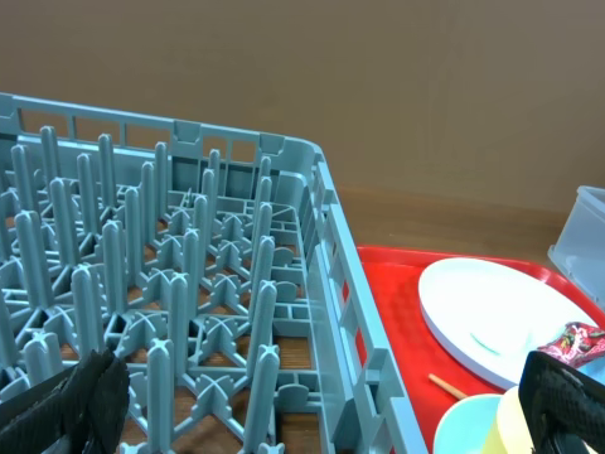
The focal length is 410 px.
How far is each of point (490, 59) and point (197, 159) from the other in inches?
16.80

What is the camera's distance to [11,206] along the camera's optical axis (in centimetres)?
40.4

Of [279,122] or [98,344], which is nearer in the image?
[98,344]

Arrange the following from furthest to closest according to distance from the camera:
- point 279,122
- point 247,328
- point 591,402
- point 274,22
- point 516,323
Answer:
point 279,122
point 274,22
point 516,323
point 247,328
point 591,402

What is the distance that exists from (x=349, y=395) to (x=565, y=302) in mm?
316

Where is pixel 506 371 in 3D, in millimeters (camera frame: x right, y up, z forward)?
(170, -120, 329)

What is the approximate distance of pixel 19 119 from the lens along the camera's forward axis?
1.421ft

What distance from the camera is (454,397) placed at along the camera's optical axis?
0.311 m

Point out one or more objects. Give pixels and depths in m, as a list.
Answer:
- plate [488,309]: 0.410 m

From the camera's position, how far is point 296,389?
0.869 ft

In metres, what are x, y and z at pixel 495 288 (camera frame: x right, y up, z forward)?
(0.215, -0.068, 0.441)

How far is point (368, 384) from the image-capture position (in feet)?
0.709

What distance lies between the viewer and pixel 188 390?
0.280 metres

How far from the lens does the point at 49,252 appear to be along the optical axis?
358 millimetres

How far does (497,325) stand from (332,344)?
20.9 cm

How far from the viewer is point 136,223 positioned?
0.336m

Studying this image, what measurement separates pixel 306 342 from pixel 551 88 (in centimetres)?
54.0

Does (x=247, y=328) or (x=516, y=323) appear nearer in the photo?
(x=247, y=328)
